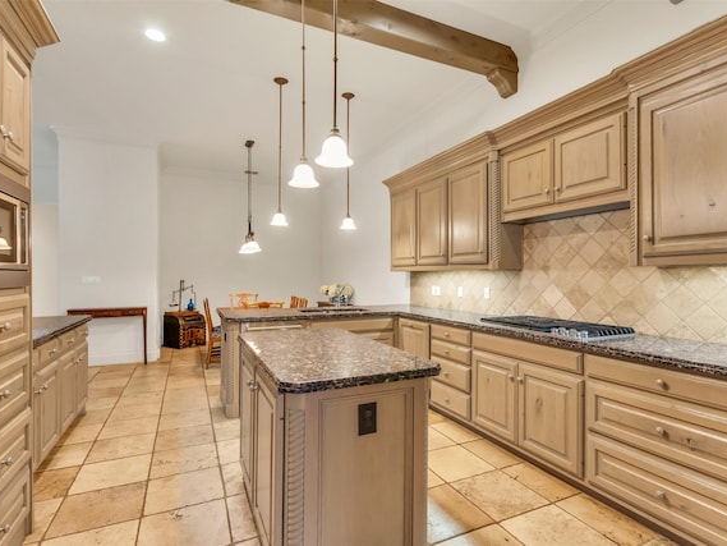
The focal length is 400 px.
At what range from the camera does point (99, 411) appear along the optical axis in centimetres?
365

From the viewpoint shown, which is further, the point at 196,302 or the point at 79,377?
the point at 196,302

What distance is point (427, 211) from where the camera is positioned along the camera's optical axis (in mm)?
4014

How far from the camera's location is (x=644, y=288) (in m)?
2.42

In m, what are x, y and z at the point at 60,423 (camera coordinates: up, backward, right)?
(-1.06, -2.86, -2.12)

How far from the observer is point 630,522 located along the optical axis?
196 cm

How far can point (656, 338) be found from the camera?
2.26 metres

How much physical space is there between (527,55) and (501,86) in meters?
0.29

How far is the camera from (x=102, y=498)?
7.39 feet

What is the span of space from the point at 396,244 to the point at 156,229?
3499 mm

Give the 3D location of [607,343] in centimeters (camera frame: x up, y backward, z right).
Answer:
(-37, -210, 130)

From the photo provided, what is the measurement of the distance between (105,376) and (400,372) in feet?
15.6

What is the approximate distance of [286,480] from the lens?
4.56 feet

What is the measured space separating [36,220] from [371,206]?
5588 mm

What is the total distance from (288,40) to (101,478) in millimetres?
3314

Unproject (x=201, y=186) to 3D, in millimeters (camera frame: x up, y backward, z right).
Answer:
(1564, -7272, -2914)

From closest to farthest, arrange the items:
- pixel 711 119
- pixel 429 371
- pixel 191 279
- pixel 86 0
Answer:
pixel 429 371, pixel 711 119, pixel 86 0, pixel 191 279

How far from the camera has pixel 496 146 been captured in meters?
3.15

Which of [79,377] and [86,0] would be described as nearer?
[86,0]

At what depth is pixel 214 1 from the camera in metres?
2.75

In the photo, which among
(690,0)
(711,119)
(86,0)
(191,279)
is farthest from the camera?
(191,279)

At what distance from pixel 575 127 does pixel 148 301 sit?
5544mm

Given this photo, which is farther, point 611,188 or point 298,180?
point 298,180
